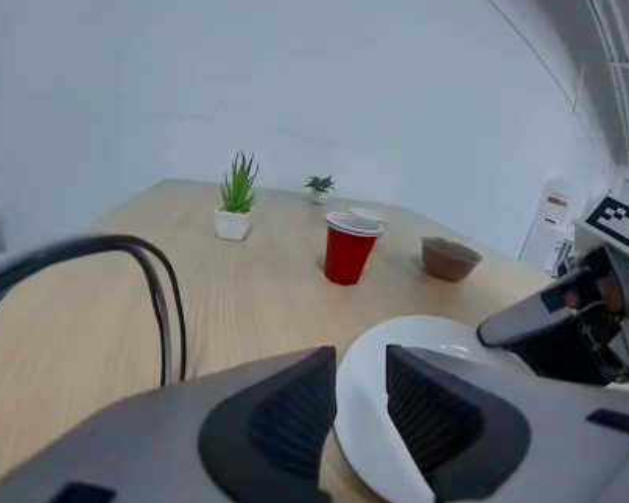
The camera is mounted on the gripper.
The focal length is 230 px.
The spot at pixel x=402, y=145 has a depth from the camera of 97 cm.
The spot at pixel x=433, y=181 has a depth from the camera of 111 cm.
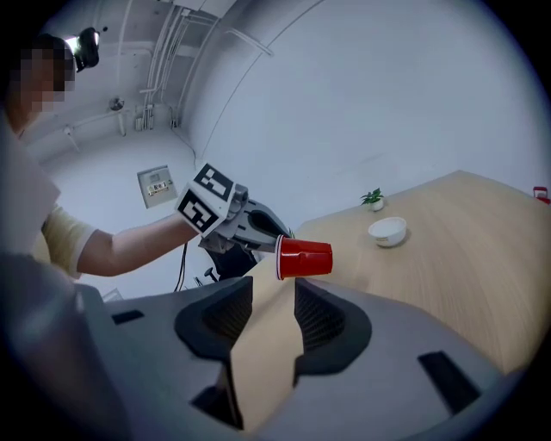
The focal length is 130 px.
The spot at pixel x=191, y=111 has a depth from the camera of 146 cm.
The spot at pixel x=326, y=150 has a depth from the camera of 73 cm.
